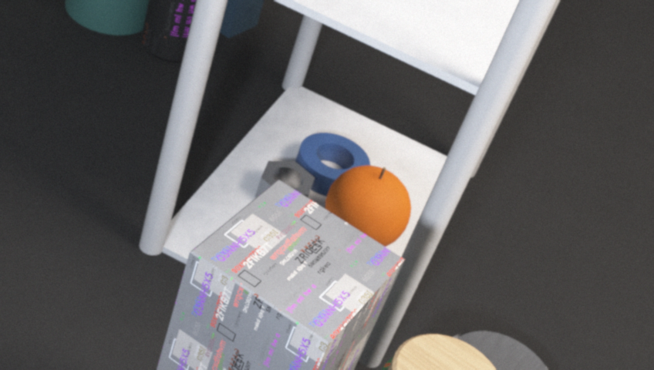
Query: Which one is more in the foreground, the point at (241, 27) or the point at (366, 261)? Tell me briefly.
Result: That would be the point at (366, 261).
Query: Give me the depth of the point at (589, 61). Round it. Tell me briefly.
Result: Around 1.15m.
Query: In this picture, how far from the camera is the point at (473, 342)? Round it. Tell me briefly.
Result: About 0.72m from the camera.
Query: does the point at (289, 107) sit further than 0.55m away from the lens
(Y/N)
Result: Y.
